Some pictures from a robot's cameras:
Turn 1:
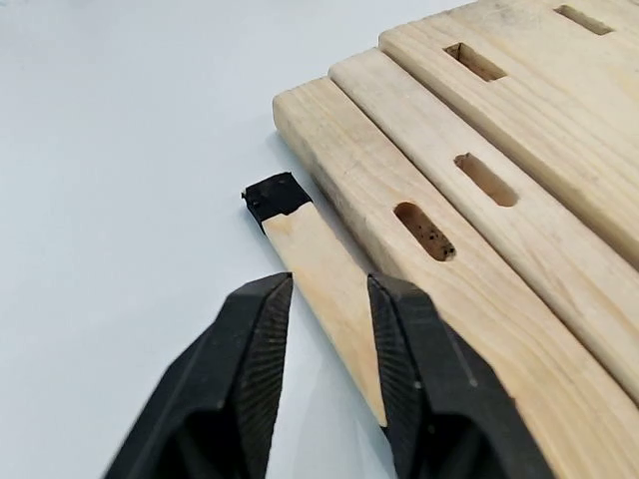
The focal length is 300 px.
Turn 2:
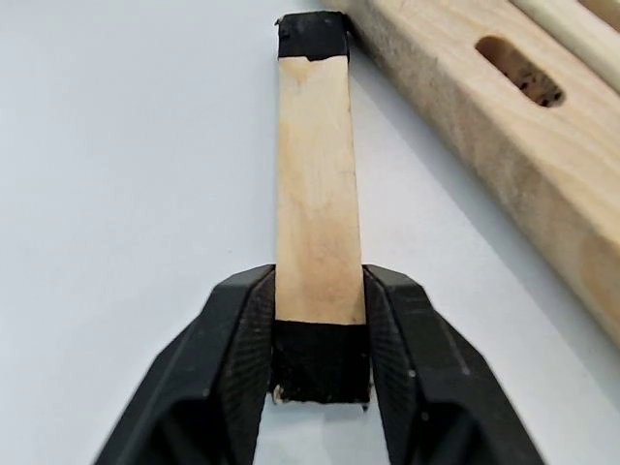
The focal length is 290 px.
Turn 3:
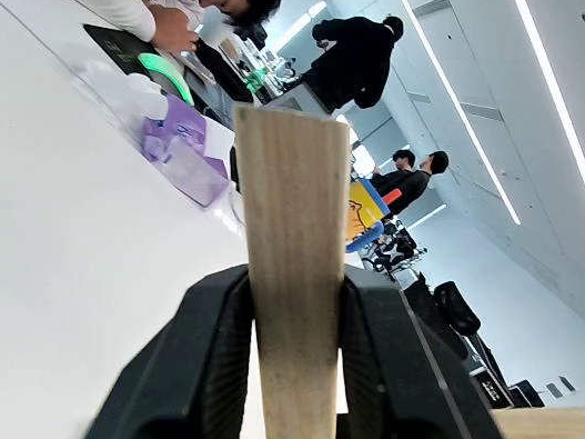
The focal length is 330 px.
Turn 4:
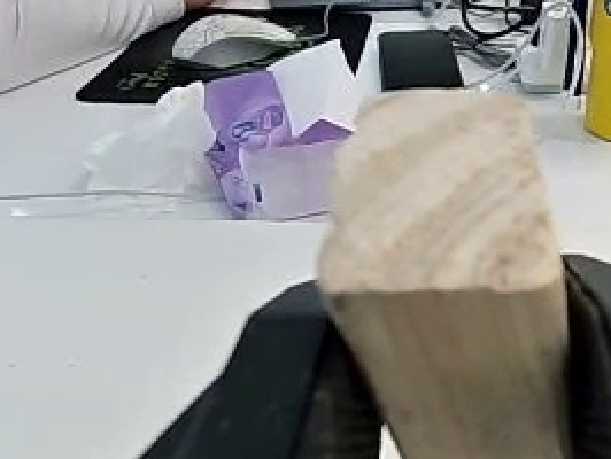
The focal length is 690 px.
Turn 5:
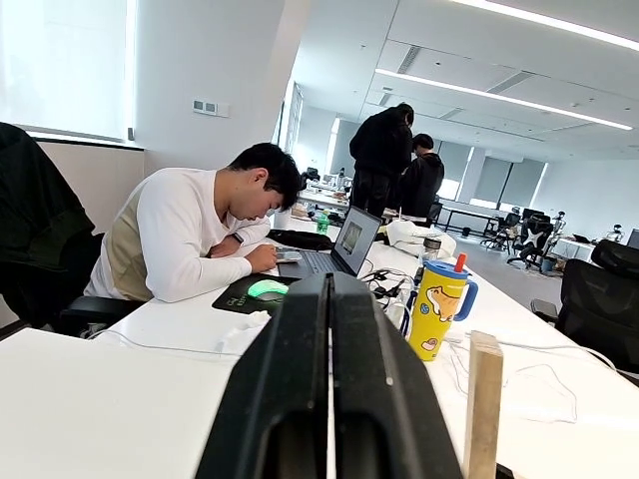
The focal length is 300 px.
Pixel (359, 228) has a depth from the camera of 1.098 metres.
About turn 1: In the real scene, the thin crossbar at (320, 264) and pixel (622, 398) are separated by 0.103 metres, point to point.
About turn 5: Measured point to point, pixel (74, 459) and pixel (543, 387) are 0.805 metres apart.
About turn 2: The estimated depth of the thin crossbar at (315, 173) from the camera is 0.100 metres.
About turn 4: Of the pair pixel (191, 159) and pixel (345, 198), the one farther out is pixel (191, 159).
